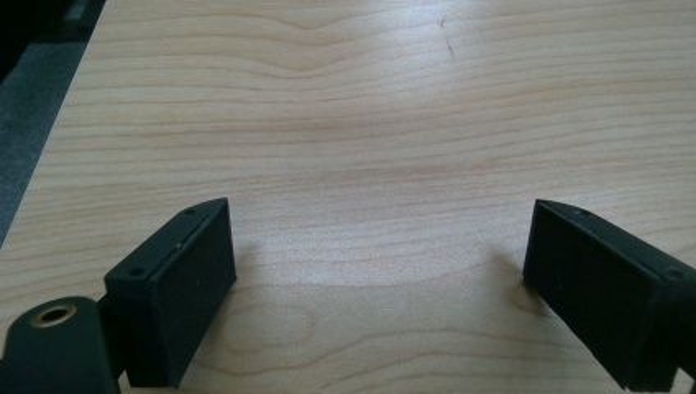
Operator: Okay, the spot at pixel (104, 263) versus the spot at pixel (168, 251): which one's closer to the camera?
Robot: the spot at pixel (168, 251)
Operator: How far back from the lens is the spot at pixel (565, 250)? No need to be exact.
Robot: 3 inches
Operator: How distant is the spot at pixel (665, 58) from the spot at pixel (565, 250)? No need to be exact.
Robot: 6 inches
Operator: Distance between the spot at pixel (104, 263) and the spot at pixel (232, 186) please
No need to be exact.
Robot: 2 inches
Operator: Based on this photo, what's the distance between the spot at pixel (448, 265) and the spot at pixel (475, 96)? No need to be exact.
Robot: 3 inches
Operator: Say the depth of the spot at pixel (232, 186). No need to be exact.
Robot: 5 inches
Operator: For this image, determine the depth of the spot at pixel (665, 58). No need to be exact.
Robot: 6 inches
